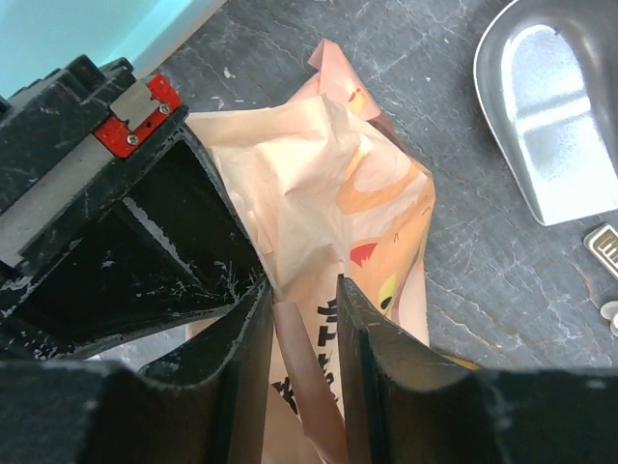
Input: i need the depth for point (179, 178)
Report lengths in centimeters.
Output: Approximately 11.6 centimeters.
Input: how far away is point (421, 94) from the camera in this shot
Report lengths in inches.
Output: It's roughly 11.6 inches from the lens.
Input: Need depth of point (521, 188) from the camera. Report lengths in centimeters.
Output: About 26.8 centimeters from the camera.
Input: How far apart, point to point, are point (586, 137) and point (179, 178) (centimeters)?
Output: That's roughly 26.1 centimeters.
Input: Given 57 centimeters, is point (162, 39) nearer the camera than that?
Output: Yes
